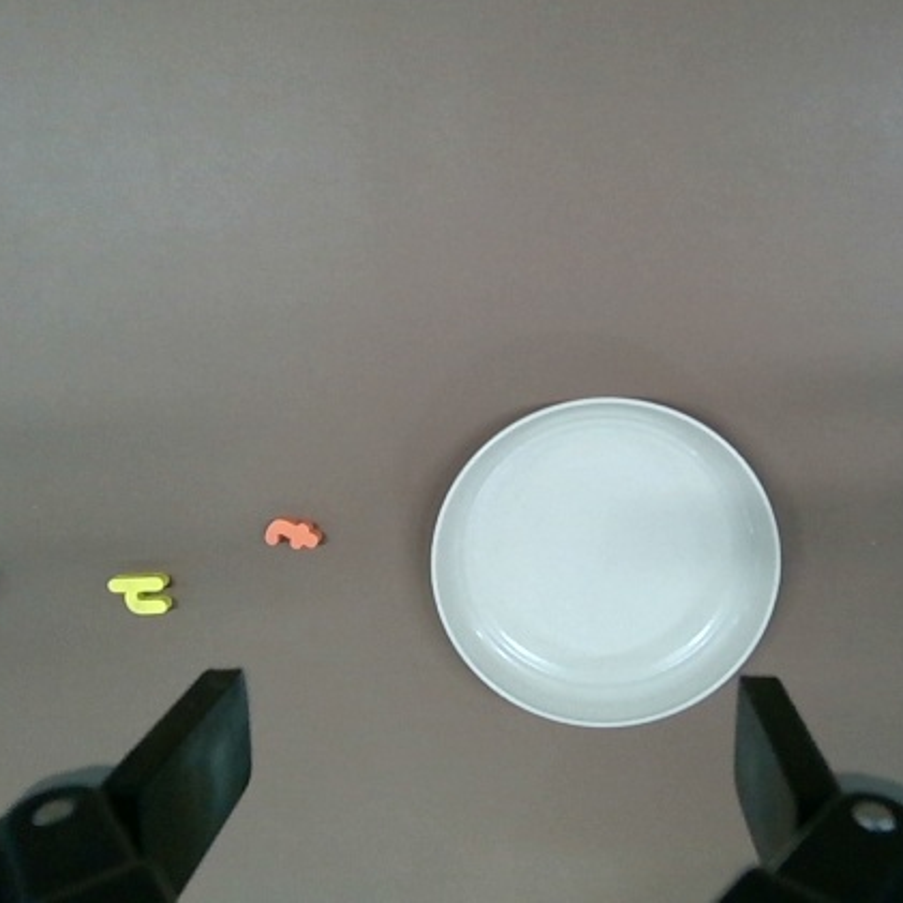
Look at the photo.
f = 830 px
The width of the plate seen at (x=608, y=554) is 199 mm.
